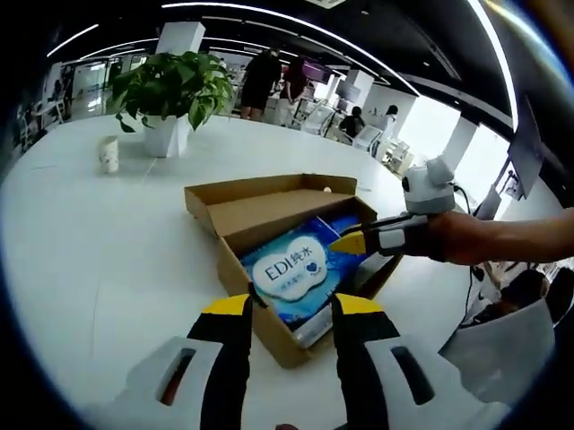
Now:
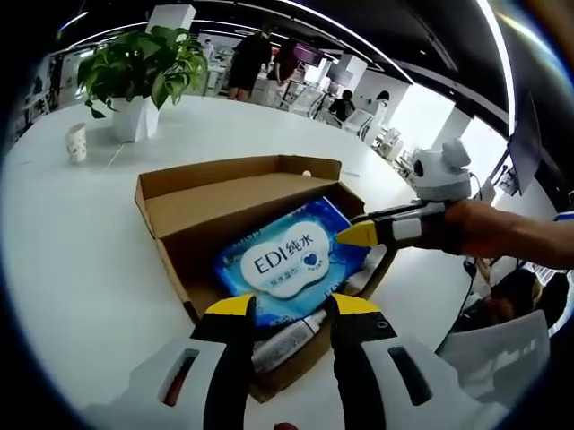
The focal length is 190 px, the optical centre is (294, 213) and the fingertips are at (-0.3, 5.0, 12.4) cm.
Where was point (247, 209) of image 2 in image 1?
[280, 219]
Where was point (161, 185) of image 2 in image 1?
[214, 196]
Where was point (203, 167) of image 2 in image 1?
[242, 183]
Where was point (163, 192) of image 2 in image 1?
[218, 201]
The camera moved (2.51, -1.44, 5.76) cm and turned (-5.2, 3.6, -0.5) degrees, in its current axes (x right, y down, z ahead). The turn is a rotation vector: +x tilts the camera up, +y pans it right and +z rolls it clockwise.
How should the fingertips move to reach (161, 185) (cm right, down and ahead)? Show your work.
Same point in image 1: (214, 196)
Lens distortion: too large to triangulate
Depth ~ 23.6 cm
Right of the camera ~ -20.2 cm
Down from the camera ~ -4.2 cm
From the fingertips = (right, down, depth) - fingertips = (-20.2, -4.2, 23.6) - (-0.3, 5.0, 12.4) = (-19.9, -9.2, 11.2) cm
Would closing now pinch that exact spot? no
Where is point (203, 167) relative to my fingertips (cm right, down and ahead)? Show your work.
Same point in image 1: (242, 183)
Lens distortion: too large to triangulate
Depth ~ 28.2 cm
Right of the camera ~ -15.1 cm
Down from the camera ~ -7.5 cm
From the fingertips = (right, down, depth) - fingertips = (-15.1, -7.5, 28.2) - (-0.3, 5.0, 12.4) = (-14.8, -12.5, 15.8) cm
Would closing now pinch that exact spot? no
